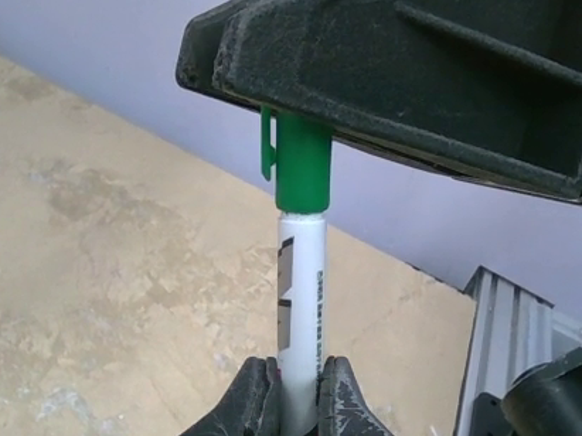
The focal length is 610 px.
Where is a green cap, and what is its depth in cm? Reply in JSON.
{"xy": [299, 156], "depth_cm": 11.6}
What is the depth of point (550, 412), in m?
0.40
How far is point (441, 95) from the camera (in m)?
0.12
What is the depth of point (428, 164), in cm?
13.0
